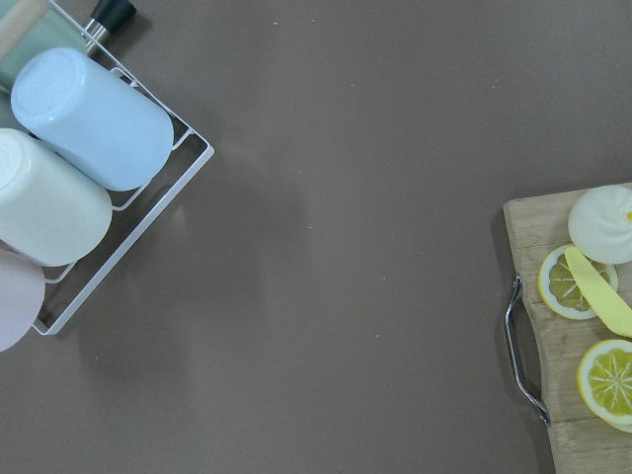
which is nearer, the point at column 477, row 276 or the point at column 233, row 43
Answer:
the point at column 477, row 276
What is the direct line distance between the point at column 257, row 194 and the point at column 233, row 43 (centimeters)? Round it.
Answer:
15 cm
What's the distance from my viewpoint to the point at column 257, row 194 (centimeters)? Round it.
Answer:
41 cm
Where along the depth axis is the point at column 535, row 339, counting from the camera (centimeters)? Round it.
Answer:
36 cm
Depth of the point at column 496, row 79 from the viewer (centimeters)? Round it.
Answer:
40 cm
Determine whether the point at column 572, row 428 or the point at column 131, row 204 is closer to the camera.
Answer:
the point at column 572, row 428
